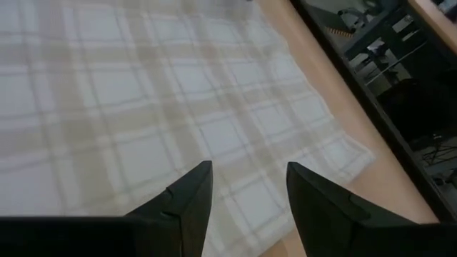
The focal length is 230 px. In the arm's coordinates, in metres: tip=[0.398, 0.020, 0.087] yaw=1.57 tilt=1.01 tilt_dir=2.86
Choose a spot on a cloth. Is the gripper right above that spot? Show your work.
Cloth: pixel (153, 86)
Going straight down, the gripper lands at: (192, 215)
Gap right in the picture ≈ -0.052 m
Gap up in the picture ≈ 0.116 m
Picture right, in the arm's axes = (cos(yaw), sin(yaw)) = (cos(1.57), sin(1.57)) = (0.001, 1.000)
Picture up, in the arm's axes = (-sin(yaw), cos(yaw)) = (-1.000, 0.001)
Move = gap right × picture right + gap up × picture up = -0.052 × (0.001, 1.000) + 0.116 × (-1.000, 0.001) = (-0.116, -0.052) m
Goal = tip + move = (0.398, 0.020) + (-0.116, -0.052) = (0.282, -0.032) m
Distance to move = √((-0.116)² + (-0.052)²) = 0.127 m
Lined up (within 0.02 m)? 0.127 ≥ 0.02, so no
